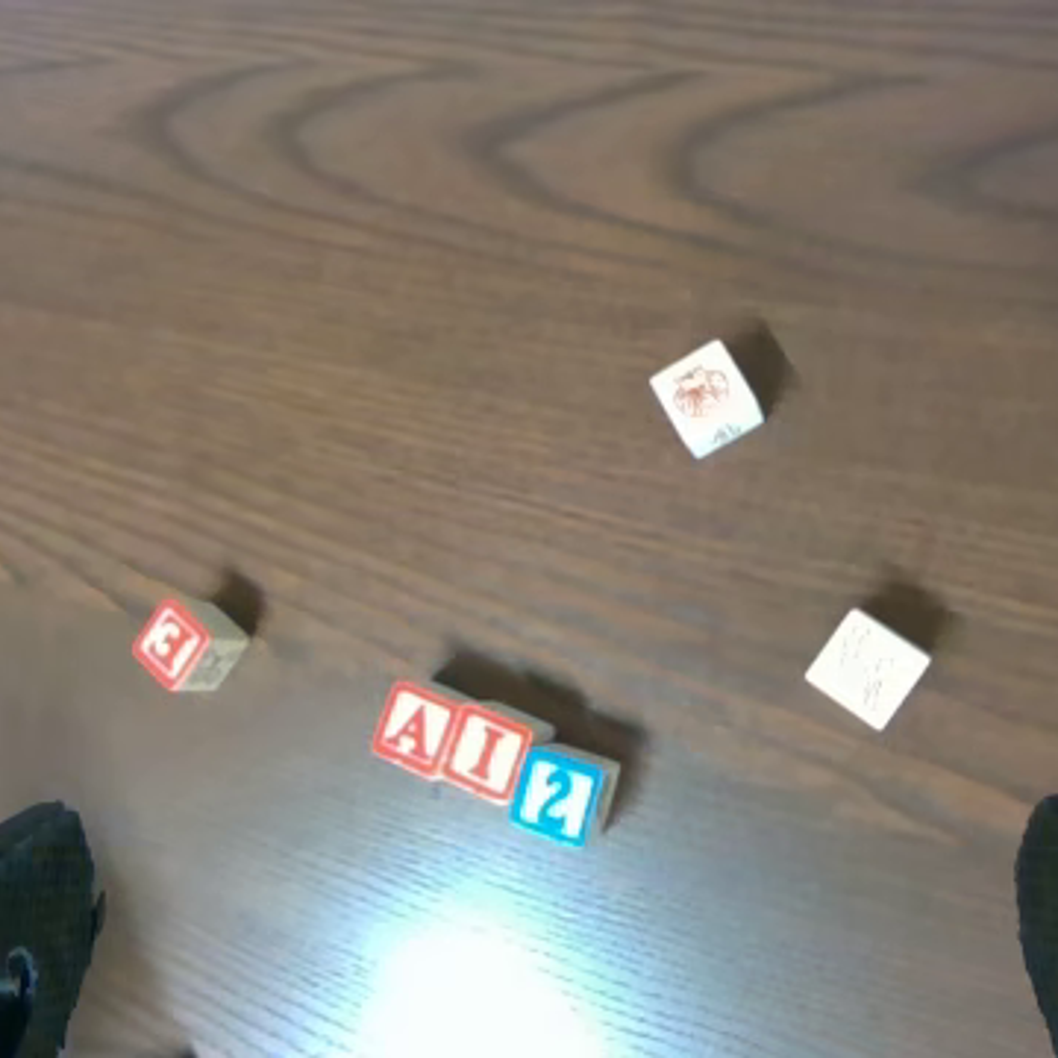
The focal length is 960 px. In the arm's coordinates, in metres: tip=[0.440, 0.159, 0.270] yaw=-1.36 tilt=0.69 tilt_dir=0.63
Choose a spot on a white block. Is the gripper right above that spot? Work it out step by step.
White block: pixel (865, 671)
Where the gripper would land: (781, 759)
Error right in the picture ≈ 0.031 m
Error up in the picture ≈ 0.030 m
Picture right, in the arm's axes = (cos(yaw), sin(yaw)) = (cos(-1.36), sin(-1.36)) = (0.209, -0.978)
Picture up, in the arm's axes = (-sin(yaw), cos(yaw)) = (0.978, 0.209)
Move = error right × picture right + error up × picture up = 0.031 × (0.209, -0.978) + 0.030 × (0.978, 0.209) = (0.036, -0.024) m
Goal = tip + move = (0.440, 0.159) + (0.036, -0.024) = (0.476, 0.135) m
Distance to move = √(0.036² + (-0.024)²) = 0.043 m
Lined up (within 0.02 m)? 0.043 ≥ 0.02, so no
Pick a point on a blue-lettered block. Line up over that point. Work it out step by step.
Blue-lettered block: pixel (565, 789)
Where the gripper would land: (781, 759)
Error right in the picture ≈ -0.074 m
Error up in the picture ≈ -0.011 m
Picture right, in the arm's axes = (cos(yaw), sin(yaw)) = (cos(-1.36), sin(-1.36)) = (0.209, -0.978)
Picture up, in the arm's axes = (-sin(yaw), cos(yaw)) = (0.978, 0.209)
Move = error right × picture right + error up × picture up = -0.074 × (0.209, -0.978) + (-0.011) × (0.978, 0.209) = (-0.026, 0.070) m
Goal = tip + move = (0.440, 0.159) + (-0.026, 0.070) = (0.414, 0.229) m
Distance to move = √((-0.026)² + 0.070²) = 0.075 m
Lined up before the move (within 0.02 m)? 0.075 ≥ 0.02, so no
